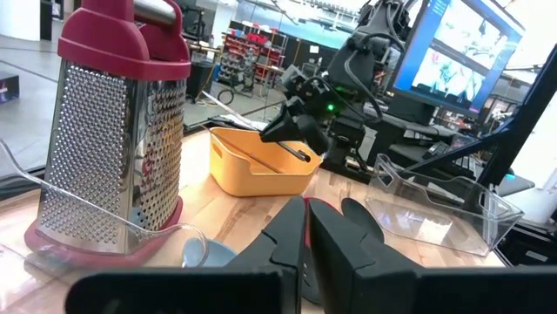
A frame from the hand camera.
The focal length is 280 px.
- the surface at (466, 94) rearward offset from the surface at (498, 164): 476 millimeters
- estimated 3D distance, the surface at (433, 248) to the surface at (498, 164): 315 millimeters
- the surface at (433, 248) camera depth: 525 millimeters
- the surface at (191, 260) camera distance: 300 millimeters
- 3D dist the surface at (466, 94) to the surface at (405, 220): 882 millimeters
